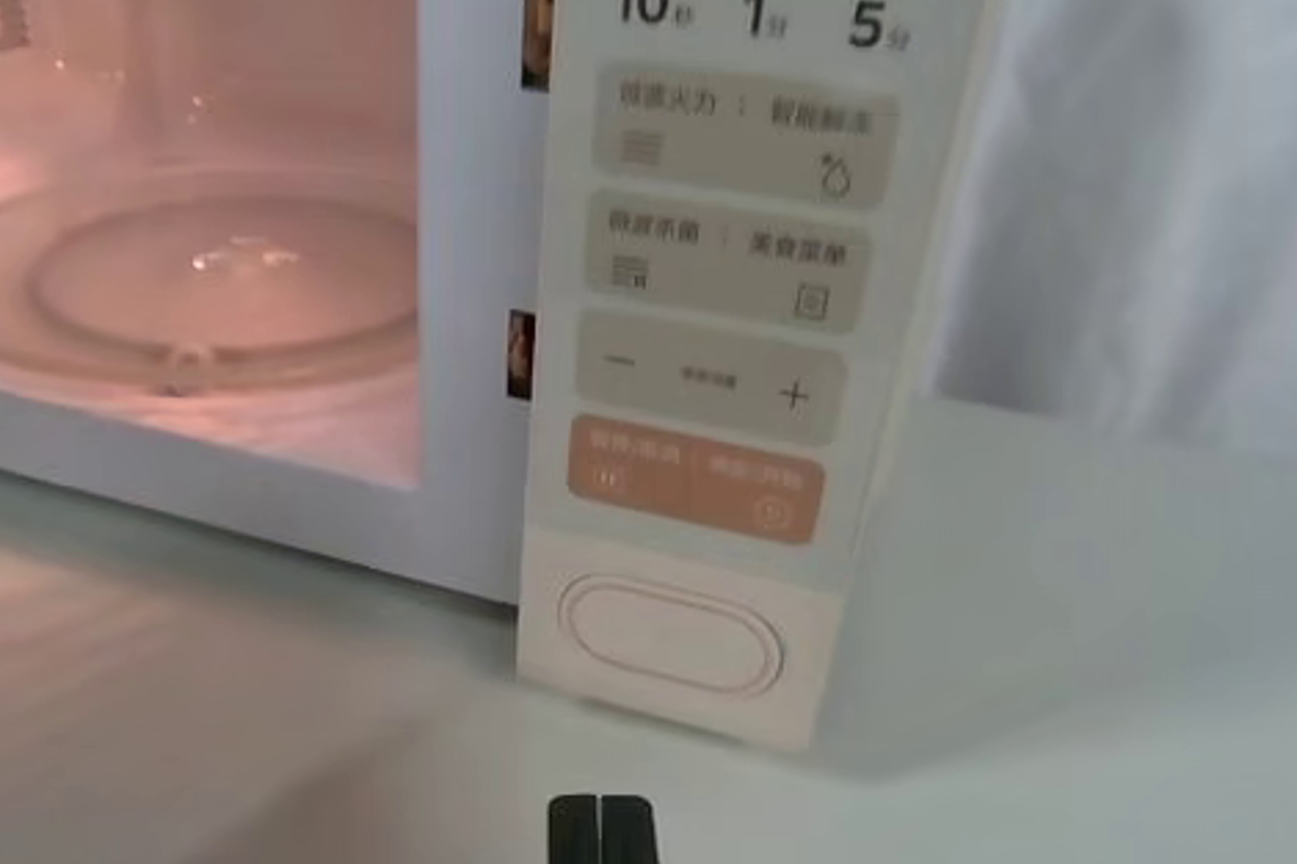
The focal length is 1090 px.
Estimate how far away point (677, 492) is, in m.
0.254
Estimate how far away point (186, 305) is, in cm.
41.2
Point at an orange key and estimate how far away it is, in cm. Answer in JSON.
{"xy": [707, 481], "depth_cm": 25.0}
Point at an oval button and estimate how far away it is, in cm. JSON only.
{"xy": [674, 633], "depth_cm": 27.3}
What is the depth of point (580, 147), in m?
0.223
